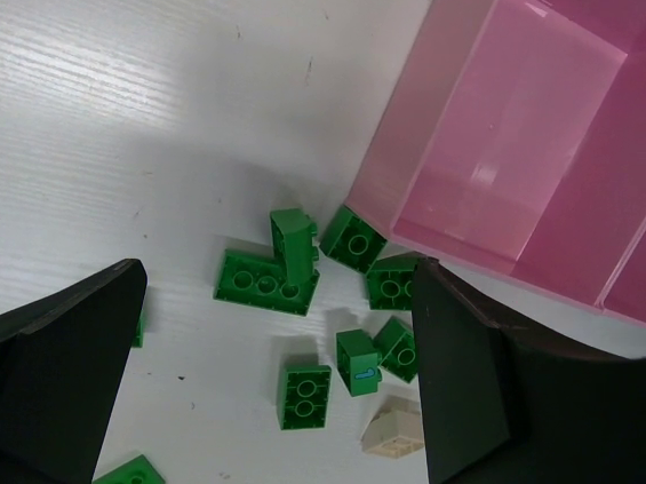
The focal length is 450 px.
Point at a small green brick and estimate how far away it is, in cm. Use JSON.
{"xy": [357, 356], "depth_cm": 29.4}
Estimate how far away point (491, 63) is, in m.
0.282
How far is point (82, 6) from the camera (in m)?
0.235
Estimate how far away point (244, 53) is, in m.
0.257
